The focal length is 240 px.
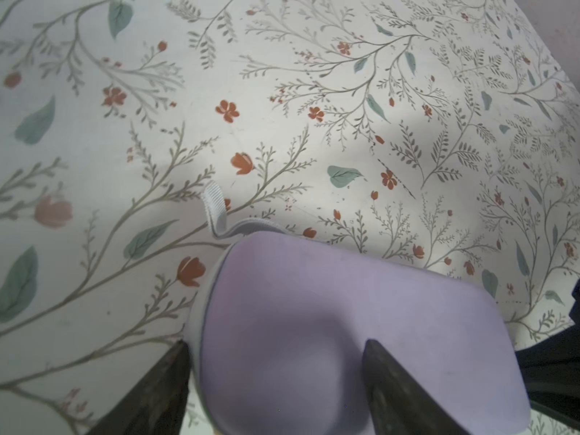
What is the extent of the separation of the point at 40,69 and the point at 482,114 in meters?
0.398

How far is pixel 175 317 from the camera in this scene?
0.401 ft

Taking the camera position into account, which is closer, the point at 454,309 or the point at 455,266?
the point at 454,309

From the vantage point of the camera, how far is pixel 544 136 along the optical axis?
32.8 centimetres

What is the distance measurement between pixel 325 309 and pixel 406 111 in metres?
0.215

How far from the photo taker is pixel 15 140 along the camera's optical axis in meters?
0.120

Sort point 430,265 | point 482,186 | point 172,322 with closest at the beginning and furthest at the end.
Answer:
point 172,322, point 430,265, point 482,186

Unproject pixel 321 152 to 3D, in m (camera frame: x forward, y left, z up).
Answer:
(0.185, -0.023, 0.046)

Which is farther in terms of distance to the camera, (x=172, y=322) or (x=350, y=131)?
(x=350, y=131)

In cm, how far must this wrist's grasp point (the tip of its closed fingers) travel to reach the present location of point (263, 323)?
1.8

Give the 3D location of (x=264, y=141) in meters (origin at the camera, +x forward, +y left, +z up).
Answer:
(0.170, 0.019, 0.050)

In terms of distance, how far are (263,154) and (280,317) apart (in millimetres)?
110

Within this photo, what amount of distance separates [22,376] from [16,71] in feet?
0.480

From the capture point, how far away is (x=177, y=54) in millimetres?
165

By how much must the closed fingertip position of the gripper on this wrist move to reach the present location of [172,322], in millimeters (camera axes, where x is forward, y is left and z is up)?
(25, 56, 0)

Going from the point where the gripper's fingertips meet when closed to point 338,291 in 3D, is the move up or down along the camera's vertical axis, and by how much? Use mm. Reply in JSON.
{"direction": "up", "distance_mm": 21}

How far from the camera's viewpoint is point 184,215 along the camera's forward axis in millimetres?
138

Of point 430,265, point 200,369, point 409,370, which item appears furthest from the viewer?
point 430,265

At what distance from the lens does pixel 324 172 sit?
0.595 ft

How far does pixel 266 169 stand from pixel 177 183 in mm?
56

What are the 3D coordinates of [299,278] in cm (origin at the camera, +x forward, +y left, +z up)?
(9.7, -0.3, -2.3)

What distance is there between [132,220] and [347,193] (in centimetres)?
14.0

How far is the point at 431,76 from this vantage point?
0.271 metres

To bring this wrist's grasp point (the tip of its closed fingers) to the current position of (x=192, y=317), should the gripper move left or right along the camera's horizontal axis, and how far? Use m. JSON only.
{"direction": "left", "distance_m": 0.035}

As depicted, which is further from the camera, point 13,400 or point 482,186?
point 482,186

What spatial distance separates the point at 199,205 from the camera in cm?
14.2

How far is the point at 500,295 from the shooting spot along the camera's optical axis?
0.693 feet
